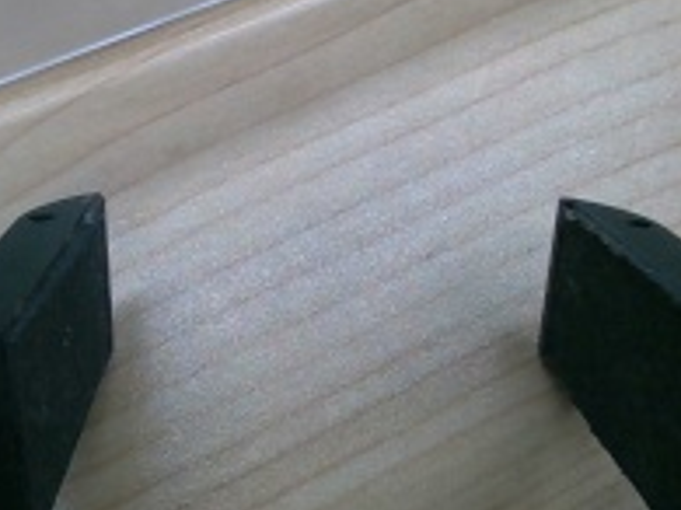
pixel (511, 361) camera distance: 155 mm
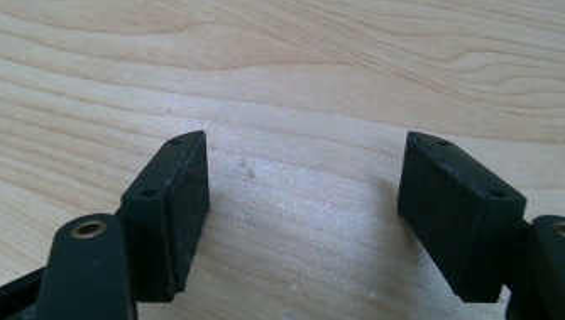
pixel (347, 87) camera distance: 131 mm
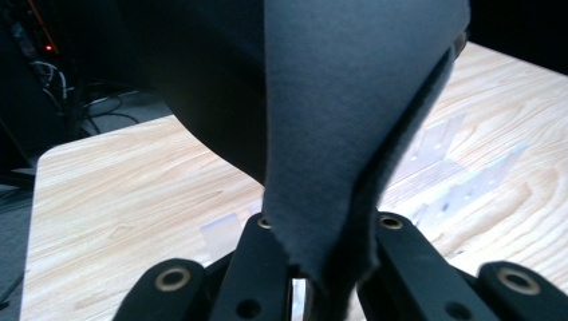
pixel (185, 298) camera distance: 54 mm
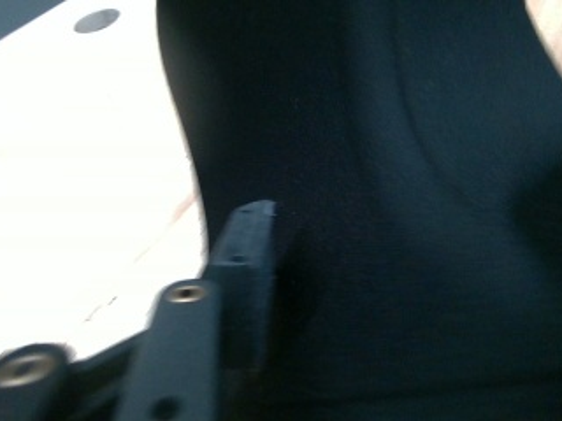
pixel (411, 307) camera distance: 95 mm
